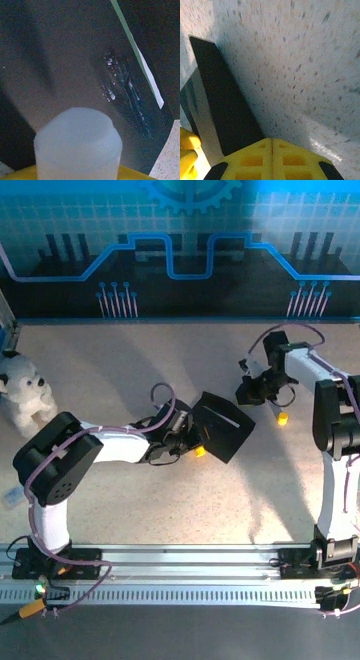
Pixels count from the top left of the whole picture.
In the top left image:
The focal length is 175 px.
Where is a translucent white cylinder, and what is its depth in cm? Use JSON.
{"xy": [77, 156], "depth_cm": 4.1}
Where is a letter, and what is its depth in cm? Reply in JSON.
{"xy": [151, 78], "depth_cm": 15.1}
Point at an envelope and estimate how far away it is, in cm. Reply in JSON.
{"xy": [19, 67], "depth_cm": 7.9}
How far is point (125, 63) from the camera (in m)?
0.127
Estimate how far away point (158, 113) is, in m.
0.166
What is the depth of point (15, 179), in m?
0.072
